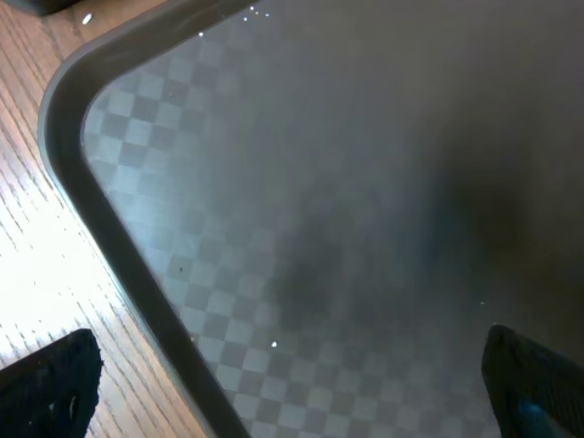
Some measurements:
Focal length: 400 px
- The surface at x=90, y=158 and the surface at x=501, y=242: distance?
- Going straight from the surface at x=90, y=158 to the surface at x=501, y=242 covers 225 millimeters.
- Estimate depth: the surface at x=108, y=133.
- The surface at x=108, y=133 sits 197 millimeters from the camera.
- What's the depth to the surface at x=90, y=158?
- The surface at x=90, y=158 sits 196 millimeters from the camera.
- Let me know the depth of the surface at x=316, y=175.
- The distance from the camera to the surface at x=316, y=175 is 211 millimeters.
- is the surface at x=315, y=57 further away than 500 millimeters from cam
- no
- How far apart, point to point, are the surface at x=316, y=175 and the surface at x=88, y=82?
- A string stretched from the surface at x=316, y=175 to the surface at x=88, y=82 would measure 123 millimeters.
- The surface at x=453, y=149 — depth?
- The estimated depth of the surface at x=453, y=149 from the camera is 220 millimeters.
